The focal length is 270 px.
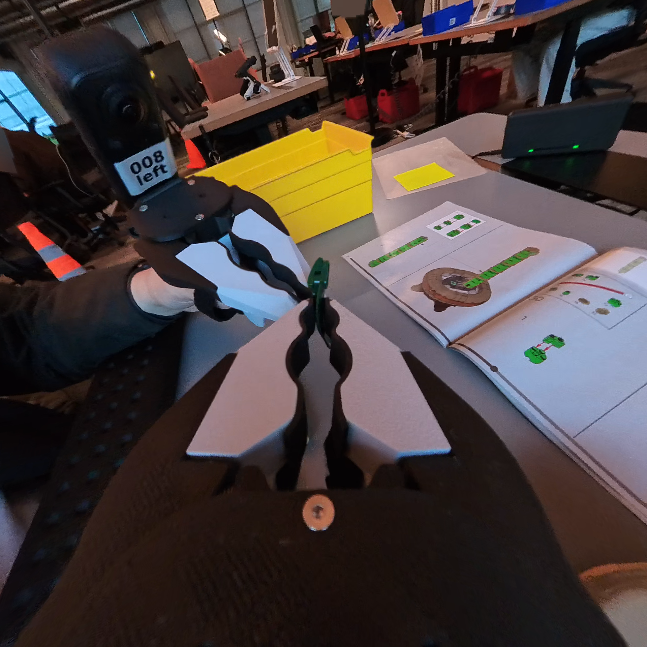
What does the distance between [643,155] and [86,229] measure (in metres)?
3.878

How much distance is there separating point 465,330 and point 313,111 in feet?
5.745

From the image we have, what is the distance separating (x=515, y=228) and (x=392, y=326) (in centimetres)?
19.3

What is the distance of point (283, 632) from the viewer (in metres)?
0.038

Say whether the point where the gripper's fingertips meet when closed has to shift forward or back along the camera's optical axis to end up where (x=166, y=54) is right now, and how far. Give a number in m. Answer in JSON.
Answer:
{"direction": "forward", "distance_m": 4.338}

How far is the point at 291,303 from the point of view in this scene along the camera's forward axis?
0.522 feet

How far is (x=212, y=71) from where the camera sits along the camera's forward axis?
2113 mm

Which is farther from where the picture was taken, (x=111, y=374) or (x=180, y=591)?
(x=111, y=374)

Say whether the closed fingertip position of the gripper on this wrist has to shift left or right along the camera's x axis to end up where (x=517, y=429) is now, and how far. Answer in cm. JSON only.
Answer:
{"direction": "right", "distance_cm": 12.9}

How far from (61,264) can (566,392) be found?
168.7 centimetres

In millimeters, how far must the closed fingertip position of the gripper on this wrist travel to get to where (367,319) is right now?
135

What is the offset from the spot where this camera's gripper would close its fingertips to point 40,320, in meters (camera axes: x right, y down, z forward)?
(-0.306, 0.010, 0.142)

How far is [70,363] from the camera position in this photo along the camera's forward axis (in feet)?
1.023

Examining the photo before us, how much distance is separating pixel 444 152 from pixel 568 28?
1.983 meters

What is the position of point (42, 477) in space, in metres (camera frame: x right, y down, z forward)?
(-0.308, 0.169, 0.298)

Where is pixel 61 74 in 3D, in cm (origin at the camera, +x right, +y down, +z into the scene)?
(-11.7, -11.1, 12.1)

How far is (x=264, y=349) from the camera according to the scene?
0.097 meters

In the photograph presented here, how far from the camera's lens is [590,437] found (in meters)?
0.163

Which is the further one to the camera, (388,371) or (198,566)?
(388,371)

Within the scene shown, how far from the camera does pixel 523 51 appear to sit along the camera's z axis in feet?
6.172

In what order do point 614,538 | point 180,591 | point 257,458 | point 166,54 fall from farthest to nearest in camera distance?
1. point 166,54
2. point 614,538
3. point 257,458
4. point 180,591

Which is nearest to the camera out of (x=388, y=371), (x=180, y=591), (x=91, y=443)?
(x=180, y=591)

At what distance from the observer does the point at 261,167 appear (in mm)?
509

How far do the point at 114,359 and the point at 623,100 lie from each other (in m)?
0.681

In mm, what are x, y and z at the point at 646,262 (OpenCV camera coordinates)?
(256, -48, 215)

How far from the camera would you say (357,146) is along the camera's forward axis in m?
0.395

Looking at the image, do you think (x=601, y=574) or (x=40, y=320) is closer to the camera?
(x=601, y=574)
